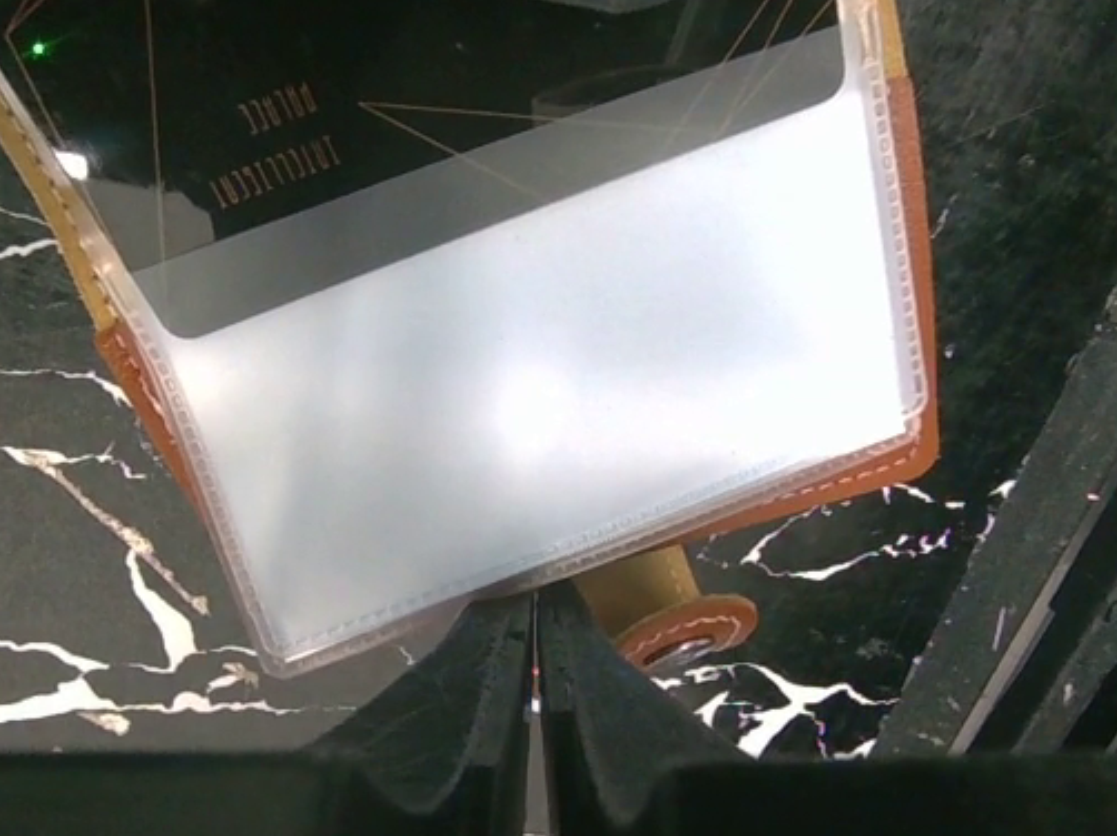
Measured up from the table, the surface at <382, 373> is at 15 mm.
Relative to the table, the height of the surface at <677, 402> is 20 mm.
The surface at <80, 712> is 0 mm above the table.
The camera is 125 mm above the table.
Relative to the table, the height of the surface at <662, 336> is 18 mm.
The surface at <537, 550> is 23 mm above the table.
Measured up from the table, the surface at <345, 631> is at 23 mm.
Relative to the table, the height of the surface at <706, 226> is 15 mm.
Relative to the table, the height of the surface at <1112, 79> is 0 mm.
